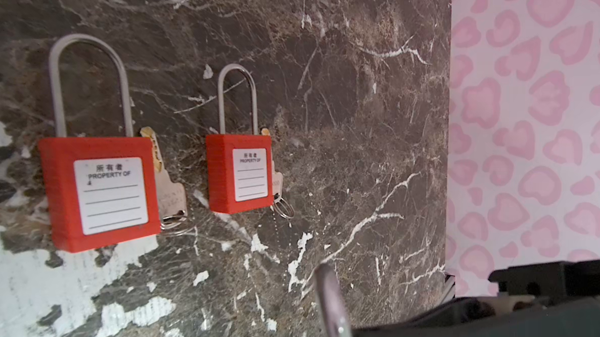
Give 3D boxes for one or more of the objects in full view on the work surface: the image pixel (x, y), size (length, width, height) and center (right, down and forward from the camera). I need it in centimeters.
1. red padlock: [239, 166]; [8.3, 3.6, 2.1]; [-4.1, -1.5, 22.9] cm

